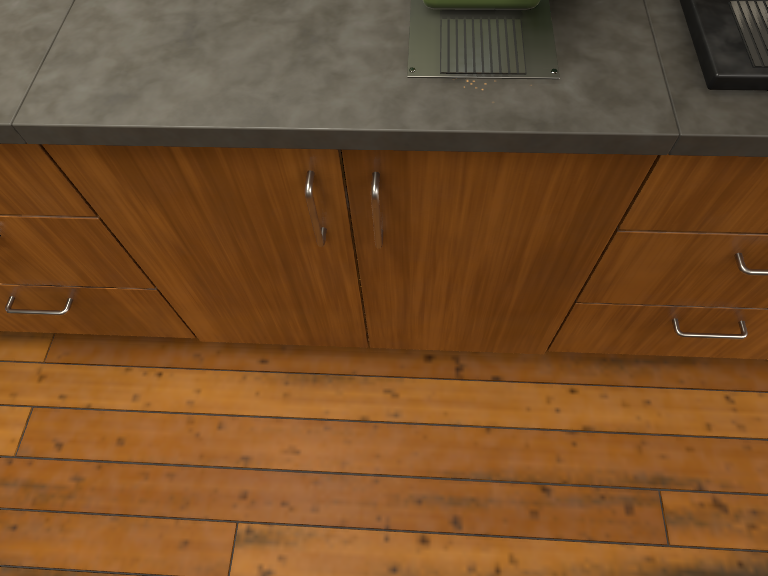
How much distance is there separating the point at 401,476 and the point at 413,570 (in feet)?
0.694

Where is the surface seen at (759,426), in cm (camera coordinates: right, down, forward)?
(95.7, 35.3, 142.4)

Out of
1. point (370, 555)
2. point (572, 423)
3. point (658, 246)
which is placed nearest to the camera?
point (658, 246)

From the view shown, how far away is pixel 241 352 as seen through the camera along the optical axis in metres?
1.571

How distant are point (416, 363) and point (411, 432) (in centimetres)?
19.0

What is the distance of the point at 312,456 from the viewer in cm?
142.6

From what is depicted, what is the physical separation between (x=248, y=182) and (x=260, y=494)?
85.0 centimetres

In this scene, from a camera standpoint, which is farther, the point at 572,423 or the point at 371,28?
the point at 572,423

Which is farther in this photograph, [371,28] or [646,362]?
[646,362]

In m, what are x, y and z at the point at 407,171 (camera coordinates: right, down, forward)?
(0.035, -0.175, 0.839)

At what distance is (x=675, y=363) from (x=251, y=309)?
1.127 metres

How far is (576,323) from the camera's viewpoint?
125.9cm

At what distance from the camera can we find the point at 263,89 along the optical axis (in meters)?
0.788

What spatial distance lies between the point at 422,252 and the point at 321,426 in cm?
65.0

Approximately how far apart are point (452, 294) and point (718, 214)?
497 millimetres

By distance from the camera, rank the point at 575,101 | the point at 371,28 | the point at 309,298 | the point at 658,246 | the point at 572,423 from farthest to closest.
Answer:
the point at 572,423 > the point at 309,298 > the point at 658,246 > the point at 371,28 > the point at 575,101

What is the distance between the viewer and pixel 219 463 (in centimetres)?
142.6

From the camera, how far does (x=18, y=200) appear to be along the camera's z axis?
960mm

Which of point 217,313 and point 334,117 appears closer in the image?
point 334,117

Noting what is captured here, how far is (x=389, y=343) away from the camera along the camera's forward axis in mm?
1417

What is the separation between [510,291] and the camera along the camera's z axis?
1146 mm

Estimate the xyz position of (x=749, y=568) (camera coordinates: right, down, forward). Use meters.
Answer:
(0.832, 0.638, 1.272)

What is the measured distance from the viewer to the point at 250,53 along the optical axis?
0.826 metres
